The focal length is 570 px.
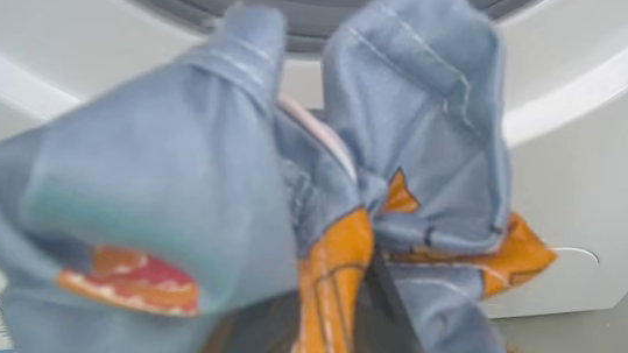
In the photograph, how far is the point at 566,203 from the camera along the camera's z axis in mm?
389

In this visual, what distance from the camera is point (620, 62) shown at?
0.991 feet

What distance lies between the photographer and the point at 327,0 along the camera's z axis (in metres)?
0.277

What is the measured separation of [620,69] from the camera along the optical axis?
30.3 cm

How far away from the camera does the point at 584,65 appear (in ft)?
1.009

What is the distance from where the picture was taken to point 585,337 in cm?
50.2

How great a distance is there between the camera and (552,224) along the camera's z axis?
40.8 cm

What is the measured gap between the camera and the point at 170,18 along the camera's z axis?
0.867ft
